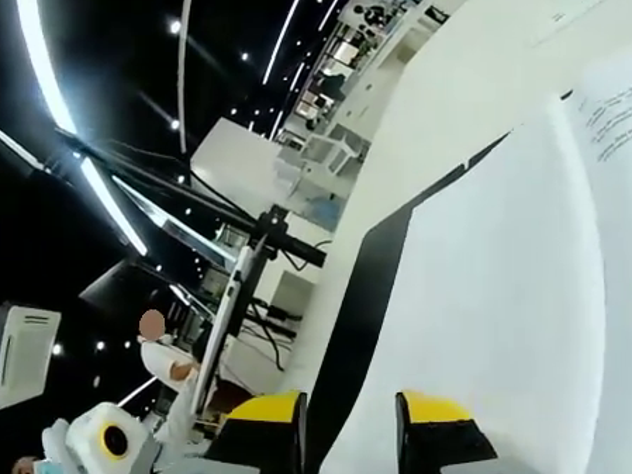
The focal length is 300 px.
(1) Camera-wise, pixel (555, 280) or pixel (270, 187), which is closer?
Solution: pixel (555, 280)
(2) Check whether the distance from the camera to pixel (484, 97) exceeds 400 mm. (yes/no)
Solution: no
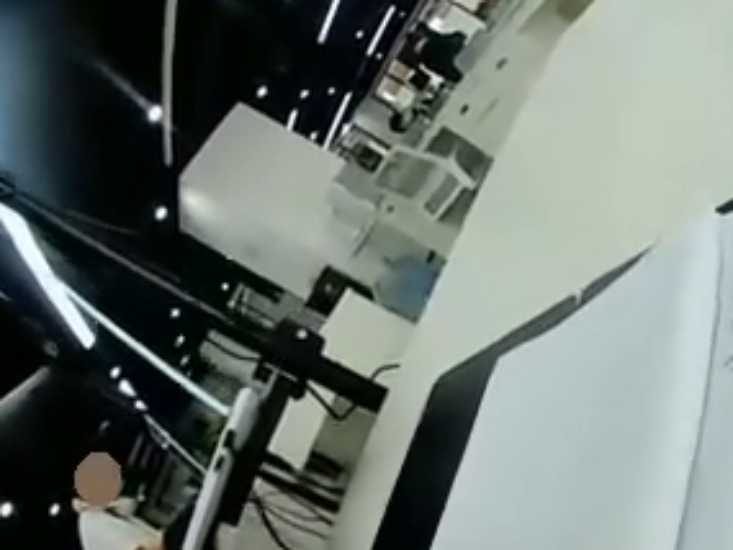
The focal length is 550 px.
(3) Camera-wise, pixel (636, 1) or pixel (453, 541), which is closer?
Solution: pixel (453, 541)
(4) Check whether the distance from the camera to pixel (165, 145) exceeds 10000 mm. (yes/no)
Solution: no
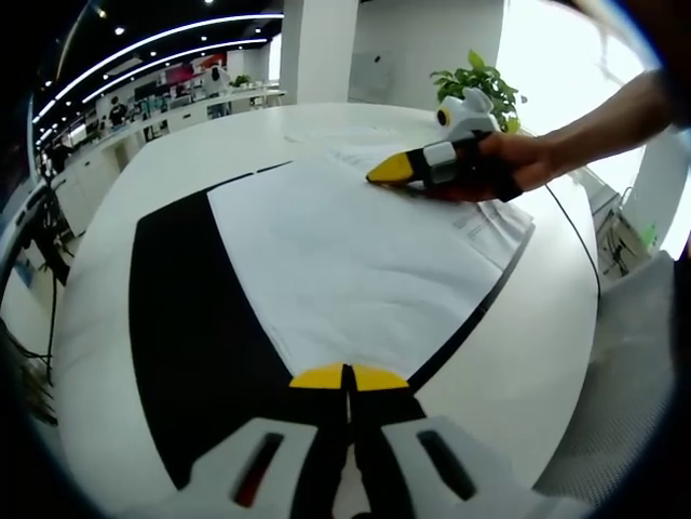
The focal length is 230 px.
(5) Camera-wise, pixel (301, 288) or pixel (434, 181), which is closer?
Solution: pixel (301, 288)
(6) Check whether the distance from the camera to pixel (326, 72) exceeds 1000 mm. (yes/no)
Solution: yes
